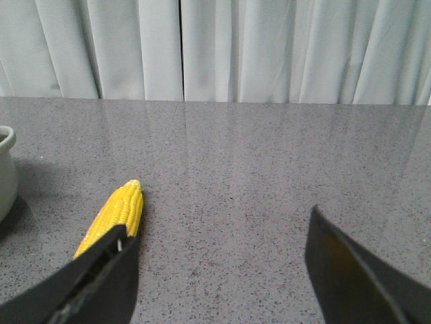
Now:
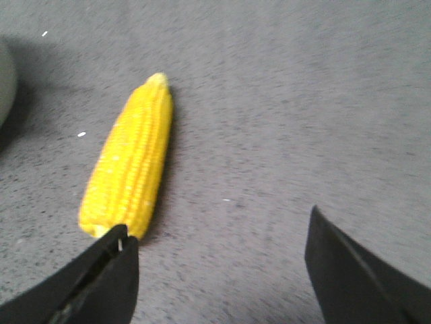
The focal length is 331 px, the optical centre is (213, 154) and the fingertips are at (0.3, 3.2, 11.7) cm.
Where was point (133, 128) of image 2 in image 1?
[112, 214]
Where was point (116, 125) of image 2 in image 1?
[98, 215]
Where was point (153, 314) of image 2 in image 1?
out of view
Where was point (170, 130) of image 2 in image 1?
[141, 221]
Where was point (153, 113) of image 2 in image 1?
[129, 204]
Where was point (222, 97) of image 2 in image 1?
[183, 197]
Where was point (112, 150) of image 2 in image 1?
[96, 229]
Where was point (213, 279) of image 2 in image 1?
out of view
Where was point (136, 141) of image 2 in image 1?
[115, 222]
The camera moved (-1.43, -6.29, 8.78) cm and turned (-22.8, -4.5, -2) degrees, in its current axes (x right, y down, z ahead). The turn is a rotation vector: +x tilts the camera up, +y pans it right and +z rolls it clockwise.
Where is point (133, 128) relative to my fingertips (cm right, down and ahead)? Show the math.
In image 1: (112, 214)
Lens distortion: small
Without the rotation = (112, 214) rotated by (22.8, 4.5, 2) degrees = (140, 77)
Disparity in y = 77 − 128 = -51 px
Pixels from centre = 77 − 154 = -77 px
Depth = (focal length × move down − pixels from centre × move ahead) / disparity = (331 × (-6.29) − (-77) × 8.78) / (-51) = (-2081.99 − (-676.06)) / (-51) = -1405.93 / (-51) = 27.6 cm
Right of the camera = (x − centre x) × depth / focal length = (133 − 213) × 27.6 / 331 = -6.7 cm
Down from the camera = (y − centre y) × depth / focal length = (128 − 154) × 27.6 / 331 = -2.2 cm
From the fingertips = (right, down, depth) − fingertips = (-6.7, -2.2, 27.6) − (0.3, 3.2, 11.7) = (-7.0, -5.4, 15.9) cm
Would the fingertips close on that exact spot? no
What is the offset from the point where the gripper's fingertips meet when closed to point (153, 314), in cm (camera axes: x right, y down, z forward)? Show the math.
In image 1: out of view, so can't triangulate
Depth by eye ≈ 23.5 cm
Right of the camera = (x − centre x) × depth / focal length = (153 − 213) × 23.5 / 331 = -4.3 cm
Down from the camera = (y − centre y) × depth / focal length = (314 − 154) × 23.5 / 331 = 11.4 cm
From the fingertips = (right, down, depth) − fingertips = (-4.3, 11.4, 23.5) − (0.3, 3.2, 11.7) = (-4.6, 8.2, 11.8) cm
Would the fingertips close on that exact spot? no
